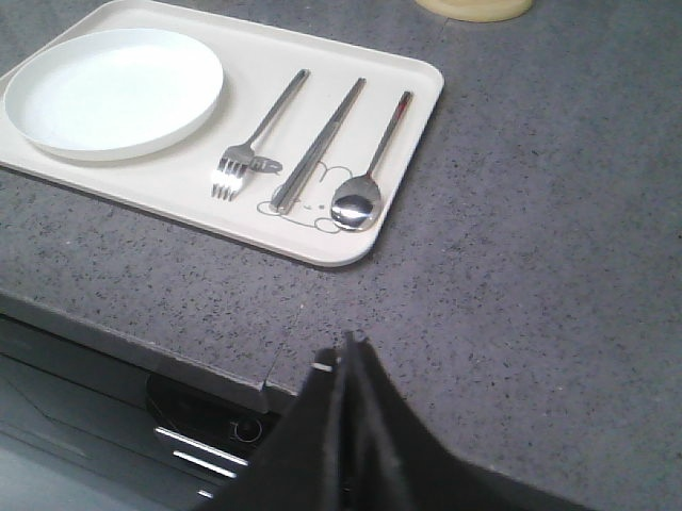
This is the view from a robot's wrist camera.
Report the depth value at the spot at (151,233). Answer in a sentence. Along the camera's viewing axis, the spot at (151,233) is 38.2 centimeters out.
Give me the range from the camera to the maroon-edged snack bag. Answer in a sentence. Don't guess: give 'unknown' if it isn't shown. unknown
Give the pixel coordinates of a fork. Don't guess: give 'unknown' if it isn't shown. (243,154)
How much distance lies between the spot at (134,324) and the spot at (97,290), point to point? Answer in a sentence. Measured point to point, the spot at (134,324) and the spot at (97,290) are 4.0 centimeters apart.
